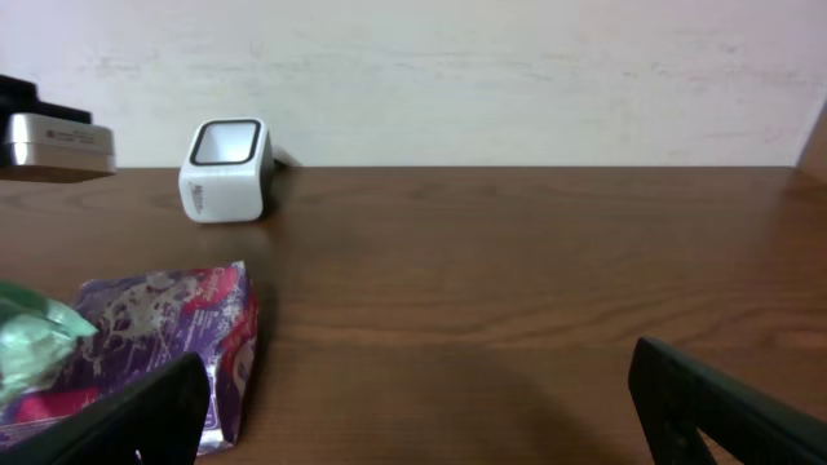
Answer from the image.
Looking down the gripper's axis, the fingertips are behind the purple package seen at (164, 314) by 152 mm.
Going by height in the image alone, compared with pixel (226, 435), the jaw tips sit higher.
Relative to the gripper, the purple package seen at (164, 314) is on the left.
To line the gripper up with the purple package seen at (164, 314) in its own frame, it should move 161 mm left and 91 mm down.
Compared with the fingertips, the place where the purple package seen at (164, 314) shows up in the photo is higher.
